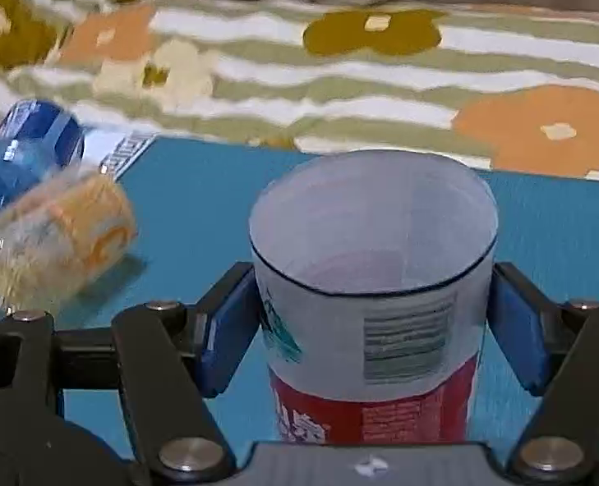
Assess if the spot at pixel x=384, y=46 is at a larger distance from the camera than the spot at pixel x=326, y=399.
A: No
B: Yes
B
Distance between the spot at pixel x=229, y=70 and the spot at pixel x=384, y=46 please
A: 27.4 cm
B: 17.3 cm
A
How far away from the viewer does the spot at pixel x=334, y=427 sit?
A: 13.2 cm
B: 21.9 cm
A
